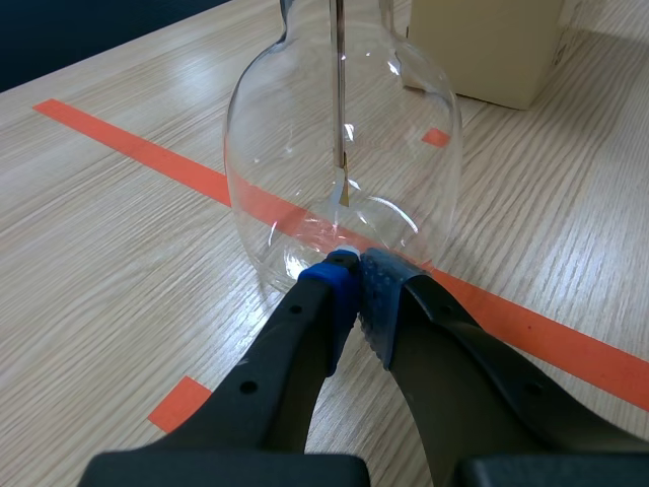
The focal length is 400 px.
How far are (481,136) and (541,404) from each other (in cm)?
22.8

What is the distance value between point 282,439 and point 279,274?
112 mm

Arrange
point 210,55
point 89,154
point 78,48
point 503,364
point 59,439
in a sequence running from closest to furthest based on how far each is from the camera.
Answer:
point 503,364, point 59,439, point 89,154, point 210,55, point 78,48

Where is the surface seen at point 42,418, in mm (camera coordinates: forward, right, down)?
(150, -109, 63)

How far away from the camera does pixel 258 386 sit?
6.8 cm

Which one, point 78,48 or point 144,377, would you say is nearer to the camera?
point 144,377

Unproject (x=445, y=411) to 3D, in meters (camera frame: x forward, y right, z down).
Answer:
(0.085, 0.025, 0.034)

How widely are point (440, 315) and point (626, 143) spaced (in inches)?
9.11

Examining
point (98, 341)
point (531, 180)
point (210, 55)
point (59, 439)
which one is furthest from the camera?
point (210, 55)

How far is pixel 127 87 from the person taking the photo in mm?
357

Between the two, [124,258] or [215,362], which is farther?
[124,258]

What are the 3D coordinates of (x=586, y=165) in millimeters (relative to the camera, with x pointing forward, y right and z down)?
(228, 149, -50)

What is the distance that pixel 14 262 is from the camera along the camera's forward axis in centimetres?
21.0

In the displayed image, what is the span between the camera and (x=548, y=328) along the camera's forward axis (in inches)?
6.23

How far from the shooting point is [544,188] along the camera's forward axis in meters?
0.217

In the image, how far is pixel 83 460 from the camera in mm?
138

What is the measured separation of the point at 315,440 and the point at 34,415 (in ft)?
0.357

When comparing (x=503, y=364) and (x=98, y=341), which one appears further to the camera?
(x=98, y=341)

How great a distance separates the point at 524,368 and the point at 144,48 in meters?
0.489

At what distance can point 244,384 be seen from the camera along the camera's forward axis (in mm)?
69

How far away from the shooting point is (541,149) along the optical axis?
242 millimetres

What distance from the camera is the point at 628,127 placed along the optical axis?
0.251m

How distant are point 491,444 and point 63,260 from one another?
0.220 m
